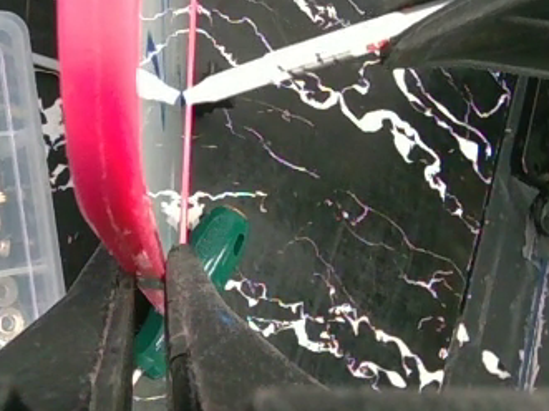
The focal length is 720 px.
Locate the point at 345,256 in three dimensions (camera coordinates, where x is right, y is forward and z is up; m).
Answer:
(0.038, 0.413, -0.028)

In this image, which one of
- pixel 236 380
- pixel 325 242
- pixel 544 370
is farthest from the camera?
pixel 544 370

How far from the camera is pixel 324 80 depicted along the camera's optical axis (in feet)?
1.390

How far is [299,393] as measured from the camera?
0.035 m

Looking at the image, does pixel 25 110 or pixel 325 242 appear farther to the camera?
pixel 325 242

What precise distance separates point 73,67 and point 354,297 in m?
0.344

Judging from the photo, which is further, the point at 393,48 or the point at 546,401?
the point at 393,48

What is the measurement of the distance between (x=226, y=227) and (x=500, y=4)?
0.555 ft

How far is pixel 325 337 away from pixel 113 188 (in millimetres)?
313

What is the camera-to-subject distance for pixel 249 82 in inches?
9.34

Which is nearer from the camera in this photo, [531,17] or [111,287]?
[111,287]

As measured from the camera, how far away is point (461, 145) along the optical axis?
19.37 inches

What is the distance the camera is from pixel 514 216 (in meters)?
0.515

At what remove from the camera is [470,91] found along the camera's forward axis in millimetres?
506

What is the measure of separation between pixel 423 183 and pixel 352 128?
64 millimetres

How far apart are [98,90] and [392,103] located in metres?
0.386

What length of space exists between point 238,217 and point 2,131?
133 mm

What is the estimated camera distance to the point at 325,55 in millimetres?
234

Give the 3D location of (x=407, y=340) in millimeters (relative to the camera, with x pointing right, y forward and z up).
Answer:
(74, 433, -77)

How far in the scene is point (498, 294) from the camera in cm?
49.0

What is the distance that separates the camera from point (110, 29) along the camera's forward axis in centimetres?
8.0

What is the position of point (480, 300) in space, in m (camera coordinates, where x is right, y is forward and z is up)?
(0.126, 0.478, -0.059)

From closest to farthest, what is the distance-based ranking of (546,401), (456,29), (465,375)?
(546,401) < (456,29) < (465,375)
